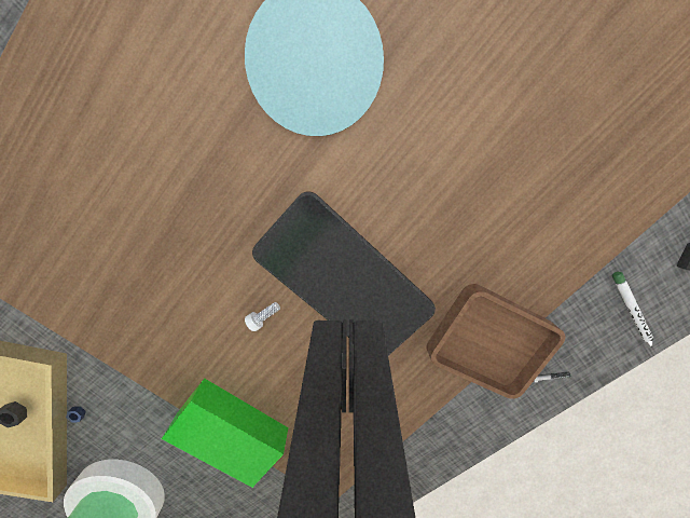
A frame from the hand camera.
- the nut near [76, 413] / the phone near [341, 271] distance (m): 0.29
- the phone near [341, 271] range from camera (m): 0.28
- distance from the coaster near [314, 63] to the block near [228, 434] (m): 0.31
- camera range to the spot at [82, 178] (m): 0.27
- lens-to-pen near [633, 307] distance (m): 0.30
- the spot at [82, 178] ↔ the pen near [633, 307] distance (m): 0.46
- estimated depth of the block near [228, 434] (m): 0.30
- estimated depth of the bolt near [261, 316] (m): 0.29
